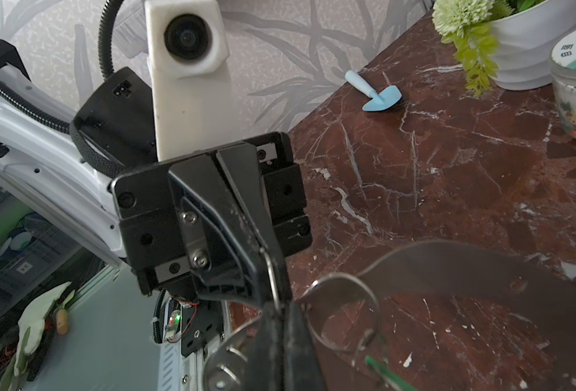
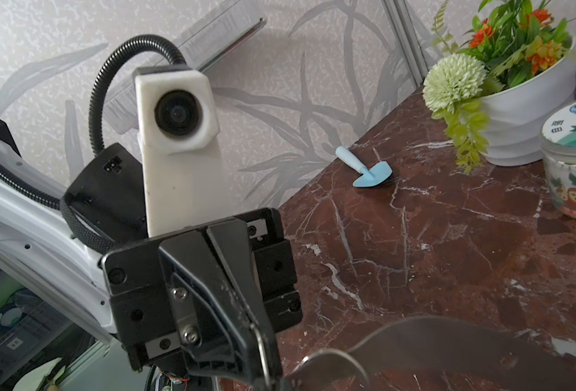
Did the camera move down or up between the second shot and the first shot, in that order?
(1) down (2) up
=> 1
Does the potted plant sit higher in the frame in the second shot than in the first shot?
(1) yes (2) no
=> 2
